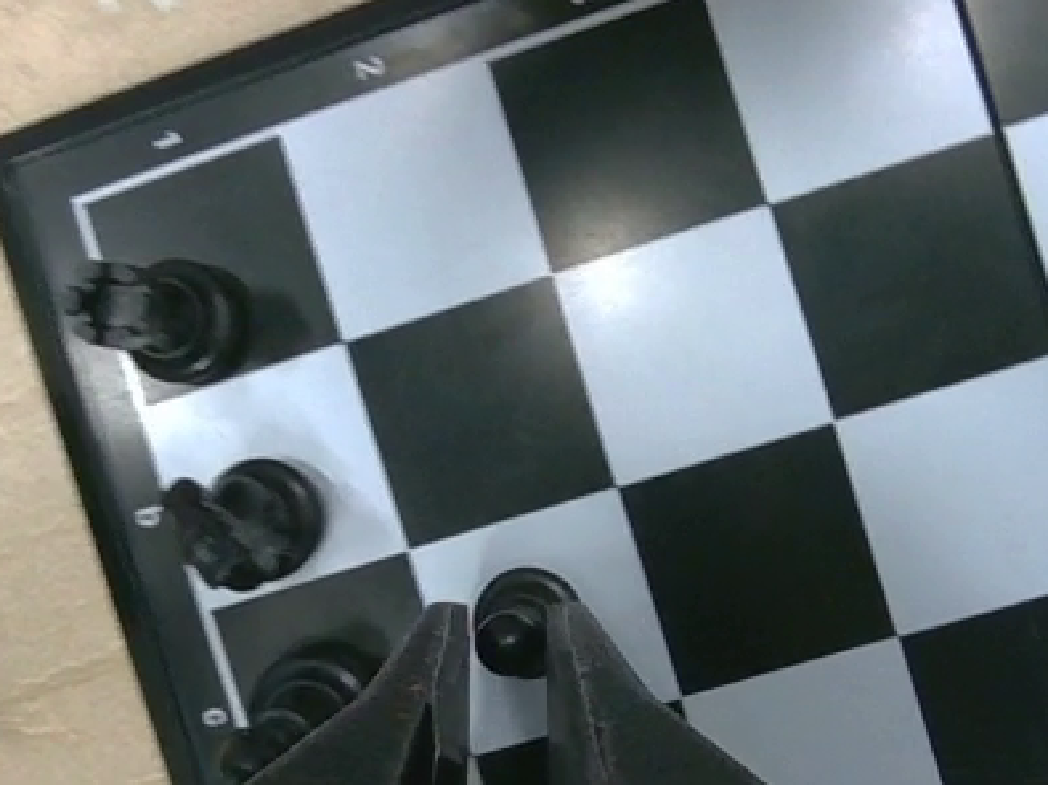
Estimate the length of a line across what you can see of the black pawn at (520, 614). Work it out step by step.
True size ≈ 1.6 cm
Edges: (494, 673), (540, 571)
Size in the image = √((540 − 494)² + (673 − 571)²) = 112 px
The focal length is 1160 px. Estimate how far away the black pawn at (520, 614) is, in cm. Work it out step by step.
Depth = focal length × true size ÷ size in the image = 1160 × 1.6 ÷ 112 = 16.6 cm
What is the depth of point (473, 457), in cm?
16.6
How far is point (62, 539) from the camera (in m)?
0.191
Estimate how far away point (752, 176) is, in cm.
16.0
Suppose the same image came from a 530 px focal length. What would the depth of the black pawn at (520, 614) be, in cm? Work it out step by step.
Depth = focal length × true size ÷ size in the image = 530 × 1.6 ÷ 112 = 7.6 cm
